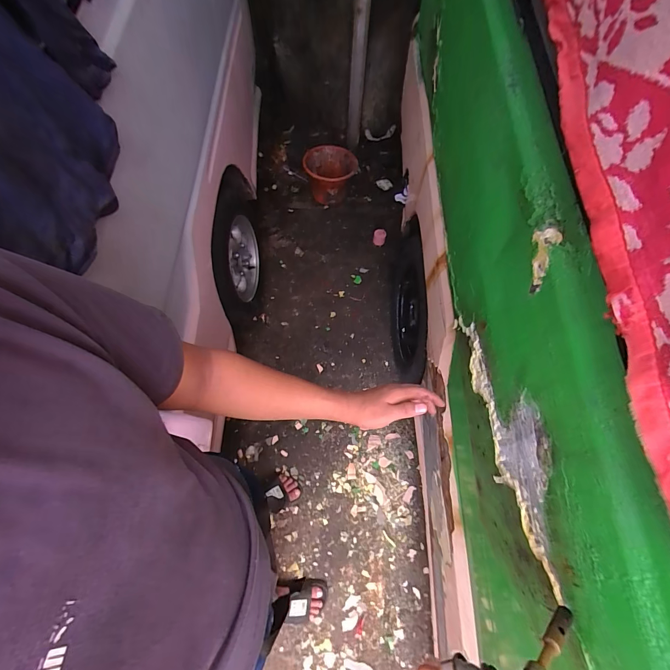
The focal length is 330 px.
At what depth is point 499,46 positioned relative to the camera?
52.0cm

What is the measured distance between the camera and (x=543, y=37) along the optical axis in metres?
0.426

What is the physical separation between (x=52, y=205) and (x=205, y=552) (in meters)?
0.478

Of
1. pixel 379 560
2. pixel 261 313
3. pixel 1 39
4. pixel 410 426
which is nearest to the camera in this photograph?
pixel 1 39

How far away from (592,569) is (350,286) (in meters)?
1.297

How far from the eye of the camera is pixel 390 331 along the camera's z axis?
4.680 ft

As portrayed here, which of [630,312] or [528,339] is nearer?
[630,312]

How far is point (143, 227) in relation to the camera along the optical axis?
729mm

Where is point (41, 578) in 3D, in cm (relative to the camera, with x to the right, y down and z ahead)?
(-13.9, 11.5, 15.8)

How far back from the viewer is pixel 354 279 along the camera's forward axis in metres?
1.534

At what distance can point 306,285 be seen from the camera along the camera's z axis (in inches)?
60.62

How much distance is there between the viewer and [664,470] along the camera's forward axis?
260mm

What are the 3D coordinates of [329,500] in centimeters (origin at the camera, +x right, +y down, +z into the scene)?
(-1.9, 60.8, 122.2)

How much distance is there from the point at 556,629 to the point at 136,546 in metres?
0.397

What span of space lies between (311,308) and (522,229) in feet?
3.619

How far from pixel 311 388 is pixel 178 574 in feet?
0.880

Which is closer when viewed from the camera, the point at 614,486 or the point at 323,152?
the point at 614,486

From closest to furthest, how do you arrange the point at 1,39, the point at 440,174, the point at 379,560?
the point at 1,39
the point at 440,174
the point at 379,560

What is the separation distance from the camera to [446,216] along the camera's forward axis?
745 mm

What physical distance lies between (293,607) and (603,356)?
3.806 feet

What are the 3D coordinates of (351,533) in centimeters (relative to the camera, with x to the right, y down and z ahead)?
(5.9, 69.6, 117.2)

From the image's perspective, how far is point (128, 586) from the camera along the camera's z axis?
20.4cm

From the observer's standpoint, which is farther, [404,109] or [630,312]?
[404,109]
